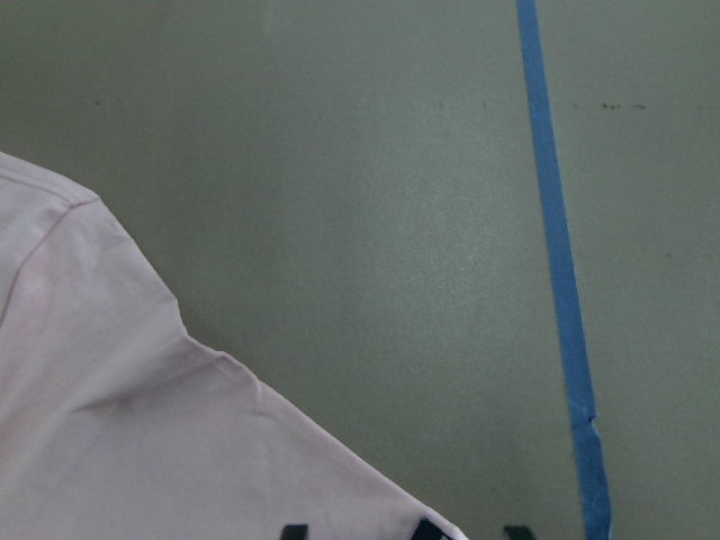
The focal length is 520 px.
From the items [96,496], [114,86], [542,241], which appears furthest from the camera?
[114,86]

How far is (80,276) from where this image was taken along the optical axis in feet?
0.71

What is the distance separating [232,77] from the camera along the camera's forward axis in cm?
26.2

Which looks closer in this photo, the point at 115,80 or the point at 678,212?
the point at 678,212

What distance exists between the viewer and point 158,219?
0.750ft

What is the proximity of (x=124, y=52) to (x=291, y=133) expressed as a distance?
10.5 centimetres

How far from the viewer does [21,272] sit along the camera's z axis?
21.7 centimetres

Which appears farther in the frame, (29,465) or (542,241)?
(542,241)

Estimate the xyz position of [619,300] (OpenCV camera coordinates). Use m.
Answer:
(0.105, 0.013, 0.211)

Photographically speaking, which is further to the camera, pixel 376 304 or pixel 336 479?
pixel 376 304

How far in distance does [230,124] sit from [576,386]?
0.629 feet

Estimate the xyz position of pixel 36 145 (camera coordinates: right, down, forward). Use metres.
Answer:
(-0.154, -0.058, 0.246)

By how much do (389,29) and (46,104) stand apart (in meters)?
0.18

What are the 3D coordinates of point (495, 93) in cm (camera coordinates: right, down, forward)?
(6.6, -8.6, 25.7)

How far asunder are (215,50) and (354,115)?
0.09 m

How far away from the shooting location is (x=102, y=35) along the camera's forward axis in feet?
0.90

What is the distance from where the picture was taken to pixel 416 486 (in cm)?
18.3

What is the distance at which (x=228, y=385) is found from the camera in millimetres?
198

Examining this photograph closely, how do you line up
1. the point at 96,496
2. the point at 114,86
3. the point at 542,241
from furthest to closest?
the point at 114,86, the point at 542,241, the point at 96,496

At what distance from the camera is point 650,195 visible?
23.2 centimetres

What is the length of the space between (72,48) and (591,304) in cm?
28.3

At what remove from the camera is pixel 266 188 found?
0.23 m

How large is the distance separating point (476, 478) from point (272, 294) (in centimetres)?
10.4
